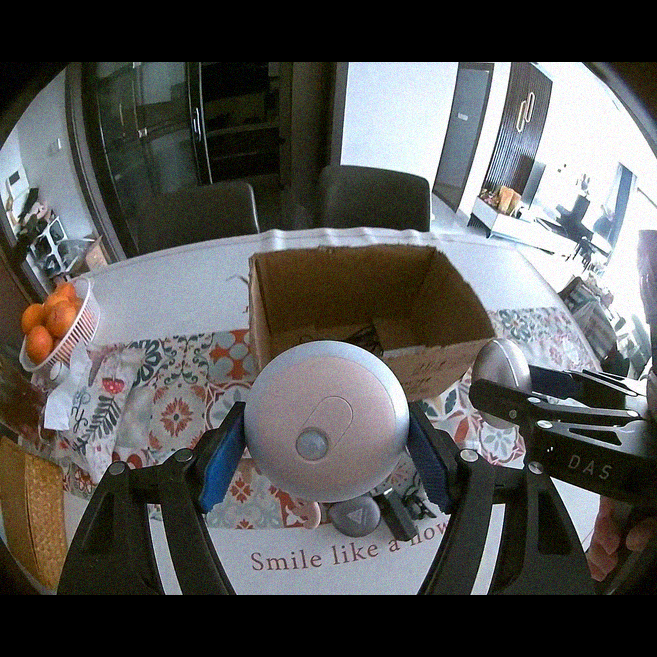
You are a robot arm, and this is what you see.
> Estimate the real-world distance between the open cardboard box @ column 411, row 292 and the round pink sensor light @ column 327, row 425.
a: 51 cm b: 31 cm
b: 31 cm
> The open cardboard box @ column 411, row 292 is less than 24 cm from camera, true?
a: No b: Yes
a: No
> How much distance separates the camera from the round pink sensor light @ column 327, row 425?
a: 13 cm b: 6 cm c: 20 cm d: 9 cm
d: 9 cm
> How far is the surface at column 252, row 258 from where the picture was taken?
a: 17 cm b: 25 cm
b: 25 cm
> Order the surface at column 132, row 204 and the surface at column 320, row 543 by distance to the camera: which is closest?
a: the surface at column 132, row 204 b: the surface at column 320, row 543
b: the surface at column 320, row 543
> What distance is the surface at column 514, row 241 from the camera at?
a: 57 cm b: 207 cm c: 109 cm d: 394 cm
b: 207 cm
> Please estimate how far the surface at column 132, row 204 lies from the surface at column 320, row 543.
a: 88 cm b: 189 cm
b: 189 cm
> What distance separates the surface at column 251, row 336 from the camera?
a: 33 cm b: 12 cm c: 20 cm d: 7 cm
c: 20 cm
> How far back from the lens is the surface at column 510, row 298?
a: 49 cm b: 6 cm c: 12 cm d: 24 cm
a: 49 cm
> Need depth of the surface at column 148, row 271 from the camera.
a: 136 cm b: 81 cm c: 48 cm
c: 48 cm
